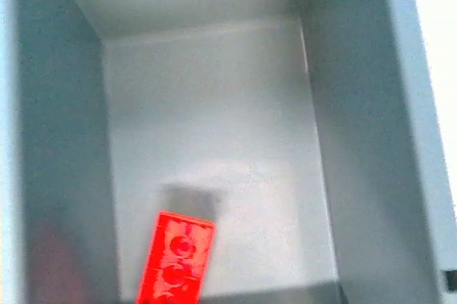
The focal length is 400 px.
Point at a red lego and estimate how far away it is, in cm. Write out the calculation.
Pixel: (173, 271)
Endpoints: (144, 268), (202, 282)
Span in pixels = √((202 − 144)² + (282 − 268)²) = 60 px
Actual span ≈ 3.2 cm
Distance from the camera = focal length × actual span ÷ span in pixels = 400 × 3.2 ÷ 60 = 21.3 cm
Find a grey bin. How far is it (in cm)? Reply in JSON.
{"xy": [56, 186], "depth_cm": 16.6}
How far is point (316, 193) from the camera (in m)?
0.240
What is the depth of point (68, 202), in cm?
17.6
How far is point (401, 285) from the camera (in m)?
0.150
